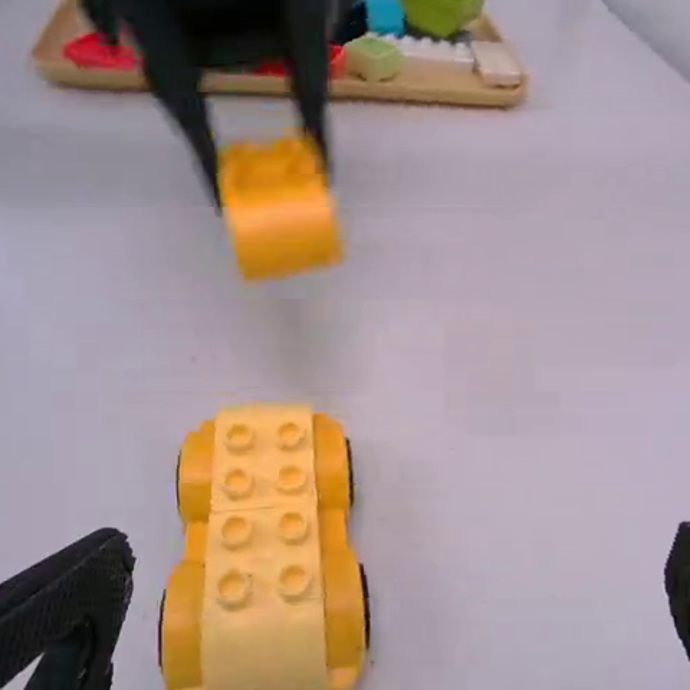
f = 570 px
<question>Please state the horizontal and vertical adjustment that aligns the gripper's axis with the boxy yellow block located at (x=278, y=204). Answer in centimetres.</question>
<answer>3.8 cm to the left, 3.8 cm up.</answer>
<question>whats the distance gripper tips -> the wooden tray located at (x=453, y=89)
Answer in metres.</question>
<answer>0.423 m.</answer>
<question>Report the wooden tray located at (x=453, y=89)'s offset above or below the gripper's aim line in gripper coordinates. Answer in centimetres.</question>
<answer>6.5 cm up.</answer>
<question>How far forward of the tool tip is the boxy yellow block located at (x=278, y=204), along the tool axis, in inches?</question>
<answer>4.1 in.</answer>
